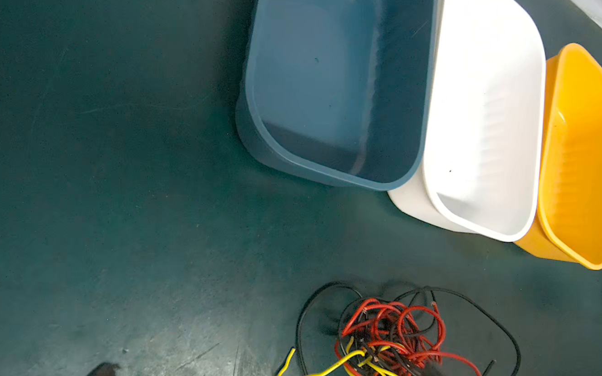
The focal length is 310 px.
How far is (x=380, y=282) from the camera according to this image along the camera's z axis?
325 mm

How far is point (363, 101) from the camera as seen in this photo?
33.7cm

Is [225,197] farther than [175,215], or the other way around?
[225,197]

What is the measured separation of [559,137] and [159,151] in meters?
0.574

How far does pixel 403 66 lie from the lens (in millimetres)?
318

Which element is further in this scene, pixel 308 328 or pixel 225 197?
pixel 308 328

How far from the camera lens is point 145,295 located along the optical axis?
21.6cm

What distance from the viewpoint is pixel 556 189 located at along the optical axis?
49.4cm

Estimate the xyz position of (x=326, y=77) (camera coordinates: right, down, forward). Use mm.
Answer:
(23, -102, 318)

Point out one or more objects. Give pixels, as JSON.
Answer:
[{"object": "cables", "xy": [392, 348]}]

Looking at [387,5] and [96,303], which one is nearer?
[96,303]

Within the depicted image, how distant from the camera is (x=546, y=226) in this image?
1.171 feet

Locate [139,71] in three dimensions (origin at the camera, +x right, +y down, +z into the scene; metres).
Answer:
(-0.128, -0.086, 0.235)

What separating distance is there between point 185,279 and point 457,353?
1.059 feet

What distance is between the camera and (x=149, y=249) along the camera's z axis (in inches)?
8.72

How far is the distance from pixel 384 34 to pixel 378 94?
0.209 ft

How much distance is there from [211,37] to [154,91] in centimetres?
7.0

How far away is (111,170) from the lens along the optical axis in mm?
216
